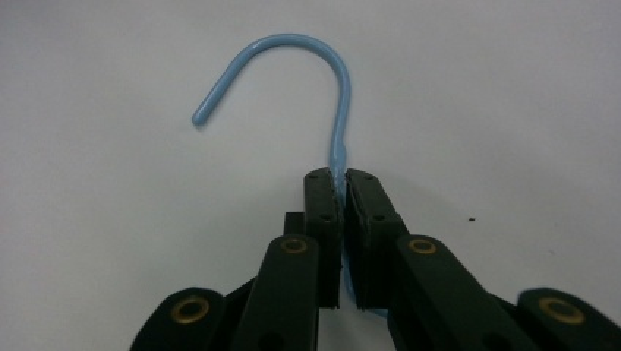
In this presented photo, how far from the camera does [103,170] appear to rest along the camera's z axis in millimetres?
120

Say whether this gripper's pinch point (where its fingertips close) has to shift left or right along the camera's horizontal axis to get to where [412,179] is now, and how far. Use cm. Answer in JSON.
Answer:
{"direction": "right", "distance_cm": 2.7}

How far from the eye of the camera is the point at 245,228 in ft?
0.365

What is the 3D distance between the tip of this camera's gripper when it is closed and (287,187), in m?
0.017

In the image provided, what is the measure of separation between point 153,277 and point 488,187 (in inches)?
4.72

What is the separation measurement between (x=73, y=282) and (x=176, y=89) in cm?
7.9

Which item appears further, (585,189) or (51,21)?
(51,21)

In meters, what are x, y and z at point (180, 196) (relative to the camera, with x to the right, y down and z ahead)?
(-0.047, 0.008, 0.116)

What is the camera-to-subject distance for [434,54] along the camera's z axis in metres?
0.124

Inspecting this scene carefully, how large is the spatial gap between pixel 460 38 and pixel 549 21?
1.42 inches

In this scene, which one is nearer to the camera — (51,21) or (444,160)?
(444,160)

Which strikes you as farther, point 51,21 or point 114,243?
point 51,21

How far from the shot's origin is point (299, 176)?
0.378 ft

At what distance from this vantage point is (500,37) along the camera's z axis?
0.125 meters

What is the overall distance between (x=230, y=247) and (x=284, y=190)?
0.027m

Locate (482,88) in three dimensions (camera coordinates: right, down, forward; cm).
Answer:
(6.5, -3.3, 12.0)

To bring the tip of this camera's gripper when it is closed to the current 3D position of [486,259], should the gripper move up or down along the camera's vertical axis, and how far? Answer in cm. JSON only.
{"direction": "down", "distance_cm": 2.1}

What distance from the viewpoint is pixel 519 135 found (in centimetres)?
11.4

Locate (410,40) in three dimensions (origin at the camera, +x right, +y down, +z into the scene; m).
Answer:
(0.040, -0.054, 0.127)

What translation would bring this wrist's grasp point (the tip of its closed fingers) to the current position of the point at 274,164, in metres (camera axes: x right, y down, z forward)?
(-0.022, -0.010, 0.004)

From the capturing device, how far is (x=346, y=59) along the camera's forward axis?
0.126 meters

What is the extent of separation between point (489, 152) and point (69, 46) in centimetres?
17.6

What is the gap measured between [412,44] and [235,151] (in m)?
0.081

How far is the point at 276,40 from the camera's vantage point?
129mm

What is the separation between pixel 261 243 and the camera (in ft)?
0.360
